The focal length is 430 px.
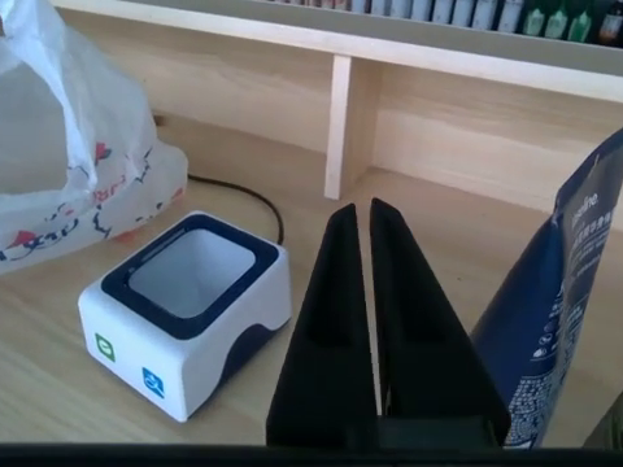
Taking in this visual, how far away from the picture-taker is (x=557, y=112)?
0.40 metres

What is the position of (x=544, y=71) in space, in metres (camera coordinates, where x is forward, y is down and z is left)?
(0.312, -0.124, -0.178)

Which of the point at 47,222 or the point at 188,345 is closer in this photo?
the point at 188,345

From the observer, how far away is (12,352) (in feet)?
0.96

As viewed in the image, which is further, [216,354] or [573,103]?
[573,103]

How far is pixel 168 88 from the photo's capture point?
0.64 m

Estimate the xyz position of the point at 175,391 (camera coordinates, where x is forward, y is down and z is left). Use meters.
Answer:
(0.238, 0.088, 0.075)

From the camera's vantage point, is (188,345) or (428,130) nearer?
(188,345)

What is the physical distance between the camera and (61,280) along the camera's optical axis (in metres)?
0.34

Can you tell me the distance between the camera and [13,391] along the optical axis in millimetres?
270

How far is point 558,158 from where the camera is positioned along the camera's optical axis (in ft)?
1.40

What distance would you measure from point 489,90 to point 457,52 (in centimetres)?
10.9

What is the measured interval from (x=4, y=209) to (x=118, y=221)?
79 mm

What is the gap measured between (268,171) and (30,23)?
0.26 m

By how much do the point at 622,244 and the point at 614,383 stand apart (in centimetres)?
18.7

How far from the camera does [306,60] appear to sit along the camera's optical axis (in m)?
0.50

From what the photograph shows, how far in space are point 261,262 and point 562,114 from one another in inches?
13.29

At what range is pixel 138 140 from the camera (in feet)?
1.25

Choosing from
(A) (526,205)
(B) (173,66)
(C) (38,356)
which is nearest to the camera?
(C) (38,356)

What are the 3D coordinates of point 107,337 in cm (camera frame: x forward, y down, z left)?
(25.9, 6.3, 12.2)

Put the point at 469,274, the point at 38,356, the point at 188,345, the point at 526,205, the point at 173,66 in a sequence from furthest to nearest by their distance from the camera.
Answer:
the point at 173,66, the point at 526,205, the point at 469,274, the point at 38,356, the point at 188,345

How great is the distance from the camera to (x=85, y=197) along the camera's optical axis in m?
0.33

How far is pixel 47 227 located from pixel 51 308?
0.200 feet
